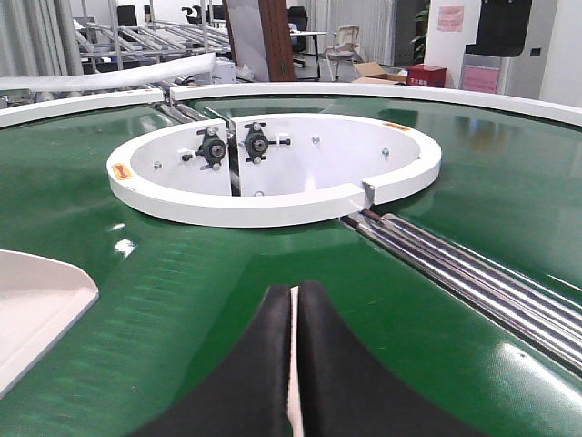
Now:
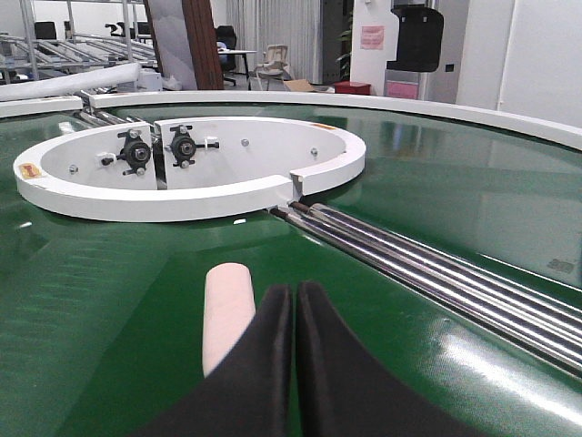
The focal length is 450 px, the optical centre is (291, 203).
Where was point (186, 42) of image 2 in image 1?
[260, 32]
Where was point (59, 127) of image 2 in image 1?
[143, 120]
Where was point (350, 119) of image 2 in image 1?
[423, 113]
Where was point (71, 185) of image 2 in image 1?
[158, 187]
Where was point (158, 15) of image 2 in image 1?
[234, 5]
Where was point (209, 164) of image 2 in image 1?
[280, 160]
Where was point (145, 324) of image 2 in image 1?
[226, 333]
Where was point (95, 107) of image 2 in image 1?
[175, 100]
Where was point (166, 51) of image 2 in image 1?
[240, 40]
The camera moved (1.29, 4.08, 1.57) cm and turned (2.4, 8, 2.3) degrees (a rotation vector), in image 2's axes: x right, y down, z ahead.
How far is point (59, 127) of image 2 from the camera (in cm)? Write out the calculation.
Same point in image 1: (143, 120)
Lens distortion: small
With the camera's turn undone = (143, 120) rotated by (-2.4, -8, -2.3) degrees = (68, 143)
Shift in y = 143 - 127 = 16 px
Pixels from centre = 143 - 203 = -60 px
Depth = (focal length * move down - pixels from centre * move ahead) / shift = (450 * 4.08 - (-60) * 1.57) / 16 = (1836 - (-94.2)) / 16 = 1930.2 / 16 = 120.6 cm
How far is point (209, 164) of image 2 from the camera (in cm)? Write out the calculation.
Same point in image 1: (280, 160)
Lens distortion: small
With the camera's turn undone = (280, 160) rotated by (-2.4, -8, -2.3) degrees = (215, 180)
Shift in y = 180 - 164 = 16 px
Pixels from centre = 180 - 203 = -23 px
Depth = (focal length * move down - pixels from centre * move ahead) / shift = (450 * 4.08 - (-23) * 1.57) / 16 = (1836 - (-36.11)) / 16 = 1872.11 / 16 = 117.0 cm
